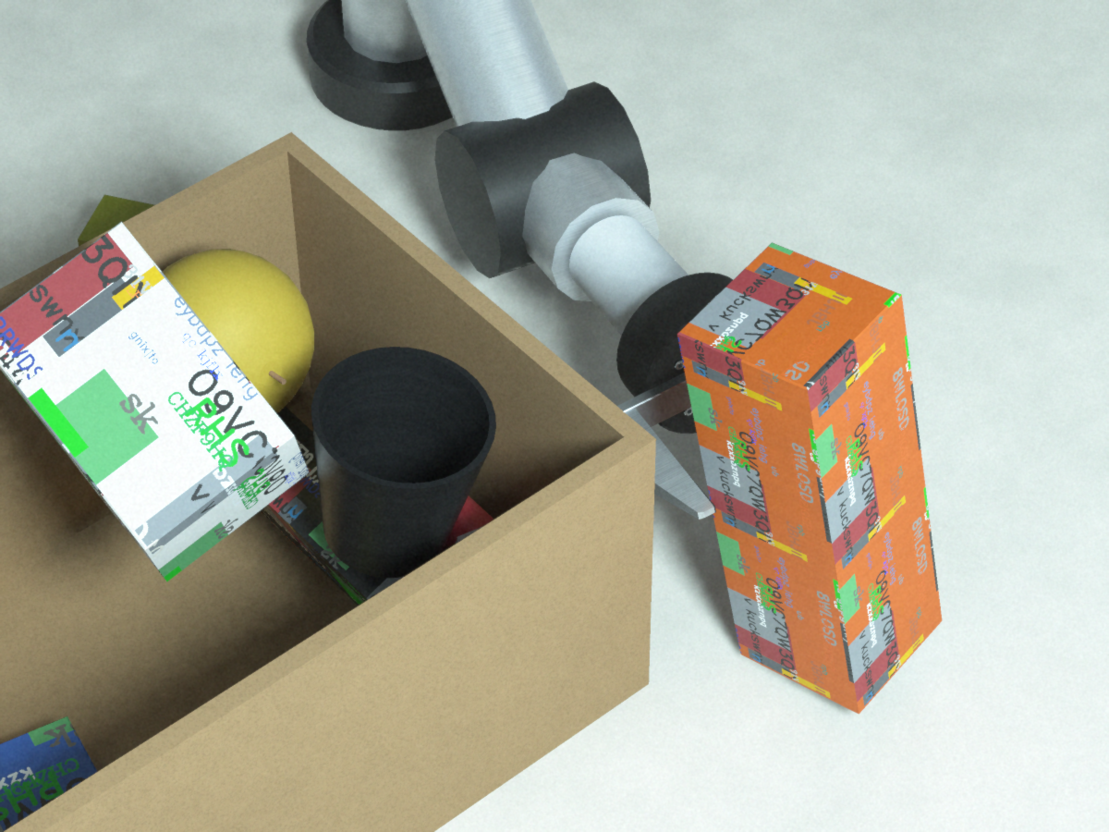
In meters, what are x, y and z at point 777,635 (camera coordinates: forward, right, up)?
(1.331, 0.103, -0.101)

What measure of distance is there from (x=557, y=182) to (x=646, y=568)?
9.16 inches

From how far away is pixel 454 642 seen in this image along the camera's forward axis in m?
1.220

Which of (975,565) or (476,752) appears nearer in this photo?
(476,752)

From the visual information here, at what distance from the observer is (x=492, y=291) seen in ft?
5.047

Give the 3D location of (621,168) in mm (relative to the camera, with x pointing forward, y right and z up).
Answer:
(1454, 34, 124)

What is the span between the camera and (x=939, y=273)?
1546 millimetres

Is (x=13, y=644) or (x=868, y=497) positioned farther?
(x=13, y=644)

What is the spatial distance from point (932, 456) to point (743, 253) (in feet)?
0.564

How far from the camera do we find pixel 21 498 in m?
1.377

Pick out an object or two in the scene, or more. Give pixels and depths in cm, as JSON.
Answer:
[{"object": "cup", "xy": [398, 441], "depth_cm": 129.1}]

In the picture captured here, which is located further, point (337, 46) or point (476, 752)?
point (337, 46)

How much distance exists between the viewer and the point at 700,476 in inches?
56.99

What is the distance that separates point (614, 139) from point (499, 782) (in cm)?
33.9

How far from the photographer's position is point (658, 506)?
1434 millimetres

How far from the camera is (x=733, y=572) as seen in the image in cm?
132.1

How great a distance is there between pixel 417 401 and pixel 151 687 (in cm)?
20.2

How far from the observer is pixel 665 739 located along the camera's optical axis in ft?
4.385
